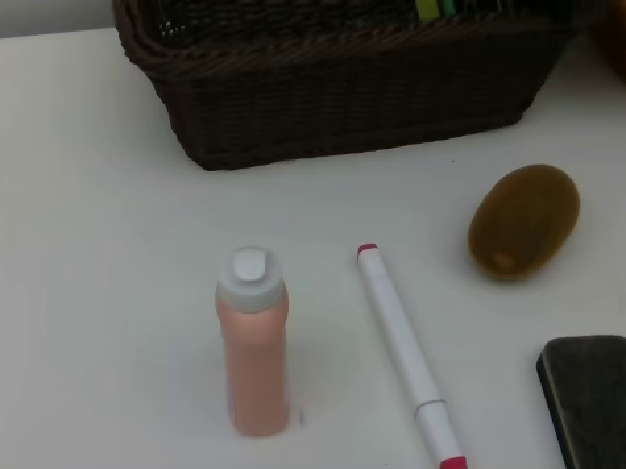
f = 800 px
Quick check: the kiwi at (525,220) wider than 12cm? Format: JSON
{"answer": false}
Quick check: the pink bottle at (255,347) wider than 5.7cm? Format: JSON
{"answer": false}
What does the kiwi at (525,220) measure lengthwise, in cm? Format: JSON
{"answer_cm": 8}
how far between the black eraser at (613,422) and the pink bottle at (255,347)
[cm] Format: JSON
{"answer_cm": 19}
